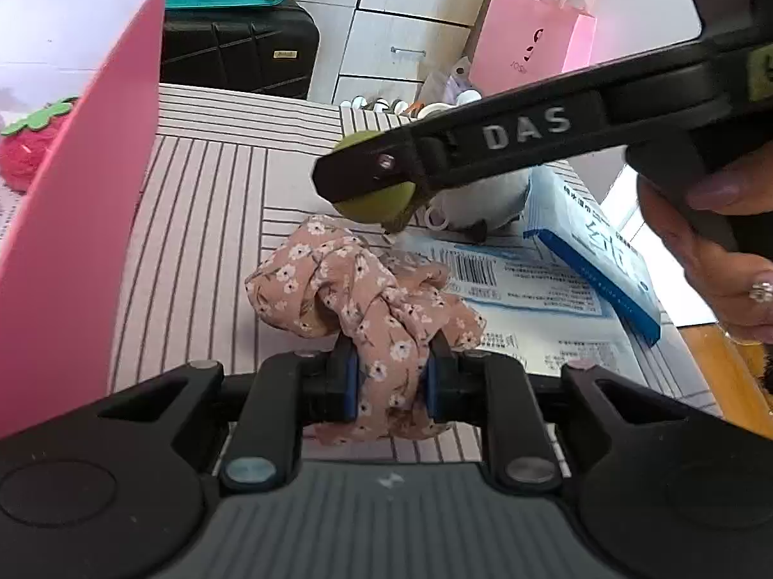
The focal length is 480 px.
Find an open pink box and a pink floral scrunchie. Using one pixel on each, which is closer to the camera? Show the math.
Open pink box: at (66, 211), depth ≈ 10.8 cm
Pink floral scrunchie: at (360, 294), depth ≈ 13.4 cm
Comparison: 10.8 < 13.4
Closer to the camera: open pink box
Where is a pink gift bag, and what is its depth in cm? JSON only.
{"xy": [532, 38], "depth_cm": 90.2}
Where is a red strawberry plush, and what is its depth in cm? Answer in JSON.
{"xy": [31, 144], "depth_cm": 19.5}
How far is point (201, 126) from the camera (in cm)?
30.6
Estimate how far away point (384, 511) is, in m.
0.051
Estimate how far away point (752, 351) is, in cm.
125.2
